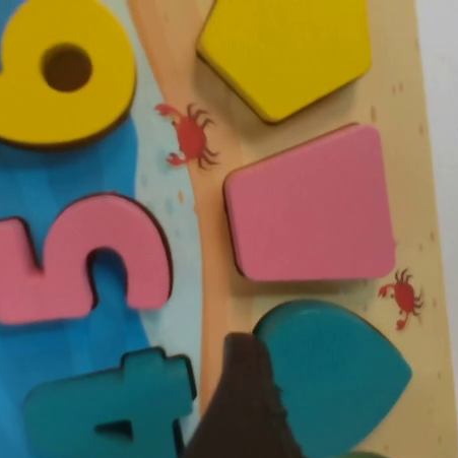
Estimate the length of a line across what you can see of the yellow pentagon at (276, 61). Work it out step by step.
True span ≈ 3.2 cm
Edge pixels: (206, 61), (371, 61)
Span in the image = 371 - 206 = 165 px
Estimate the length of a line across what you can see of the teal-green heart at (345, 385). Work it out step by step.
True span ≈ 3.4 cm
Edge pixels: (313, 300), (365, 437)
Span in the image = √((365 - 313)² + (437 - 300)²) = 147 px
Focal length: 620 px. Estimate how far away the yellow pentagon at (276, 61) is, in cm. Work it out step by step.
Depth = focal length · true span / span in the image = 620 · 3.2 / 165 = 12.0 cm
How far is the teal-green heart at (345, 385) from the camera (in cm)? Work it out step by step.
Depth = focal length · true span / span in the image = 620 · 3.4 / 147 = 14.3 cm
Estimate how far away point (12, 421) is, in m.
0.139
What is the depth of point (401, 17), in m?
0.128
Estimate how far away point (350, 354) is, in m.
0.135
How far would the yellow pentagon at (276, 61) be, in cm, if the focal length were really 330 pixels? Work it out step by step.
Depth = focal length · true span / span in the image = 330 · 3.2 / 165 = 6.4 cm
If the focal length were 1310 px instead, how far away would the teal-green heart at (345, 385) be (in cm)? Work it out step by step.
Depth = focal length · true span / span in the image = 1310 · 3.4 / 147 = 30.3 cm
